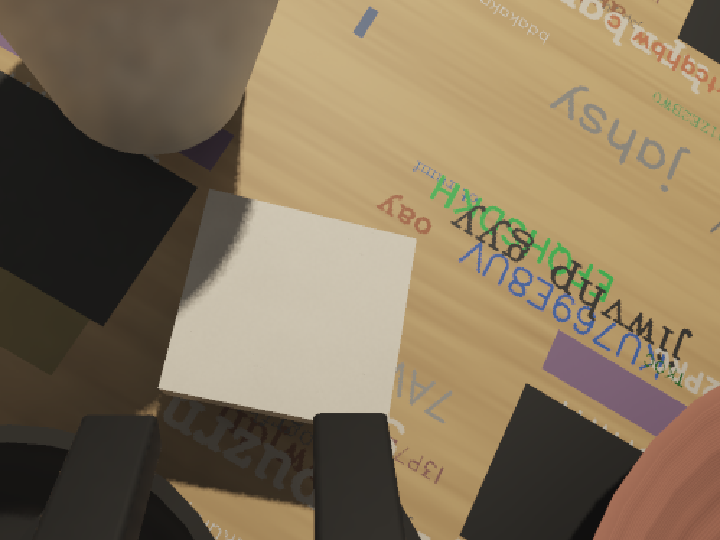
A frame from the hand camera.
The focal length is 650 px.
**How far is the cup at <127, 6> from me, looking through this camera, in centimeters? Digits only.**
8.9

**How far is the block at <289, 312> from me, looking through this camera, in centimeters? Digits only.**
13.2

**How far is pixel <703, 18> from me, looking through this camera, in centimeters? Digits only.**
21.1

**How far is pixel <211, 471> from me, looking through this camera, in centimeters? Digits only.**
14.7

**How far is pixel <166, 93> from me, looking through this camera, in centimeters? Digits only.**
12.3

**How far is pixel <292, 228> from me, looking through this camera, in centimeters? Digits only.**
13.6

